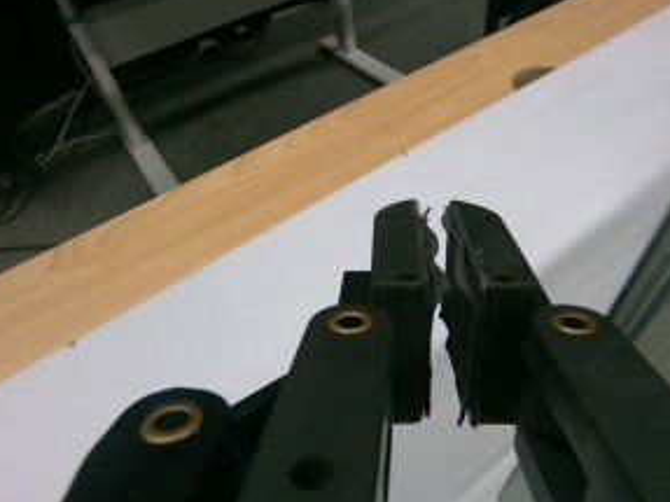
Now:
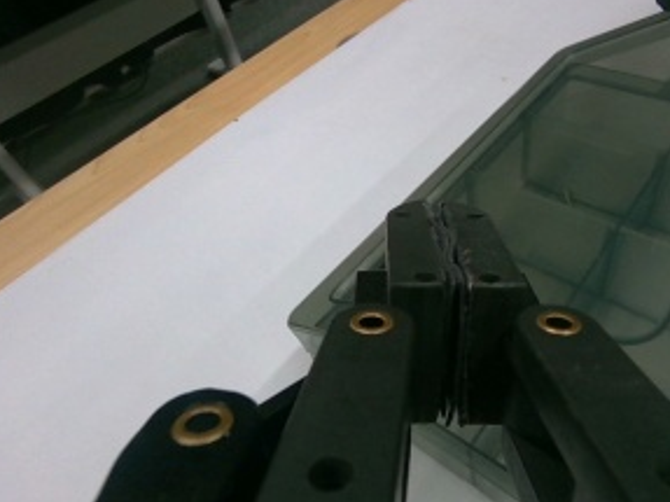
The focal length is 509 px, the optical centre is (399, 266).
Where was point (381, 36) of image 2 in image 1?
[574, 83]
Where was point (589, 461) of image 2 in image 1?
on the gripper
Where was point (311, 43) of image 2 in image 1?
[482, 69]
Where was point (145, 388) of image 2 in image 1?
hidden
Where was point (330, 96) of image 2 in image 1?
[514, 148]
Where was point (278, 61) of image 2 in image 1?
[445, 84]
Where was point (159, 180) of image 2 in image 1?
[315, 211]
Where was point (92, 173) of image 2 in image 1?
[233, 175]
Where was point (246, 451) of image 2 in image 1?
on the gripper
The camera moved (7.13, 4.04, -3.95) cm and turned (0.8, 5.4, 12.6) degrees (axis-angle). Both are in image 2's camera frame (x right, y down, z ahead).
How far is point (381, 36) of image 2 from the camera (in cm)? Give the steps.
Match in image 1: (574, 83)
Lens distortion: small
With the camera's turn undone = (574, 83) rotated by (-0.8, -5.4, -12.6) degrees = (480, 68)
Parallax in x = 480 − 381 = 99 px
Pixels from centre = 480 − 399 = 81 px
Depth = (focal length × move right − pixels from centre × move ahead) / parallax = (509 × 7.13 − 81 × (-3.95)) / 99 = (3629.17 − (-319.95)) / 99 = 3949.12 / 99 = 39.9 cm
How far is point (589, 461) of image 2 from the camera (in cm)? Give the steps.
Match in image 1: it moves with the camera, so can't triangulate
Depth by eye ≈ 5.6 cm
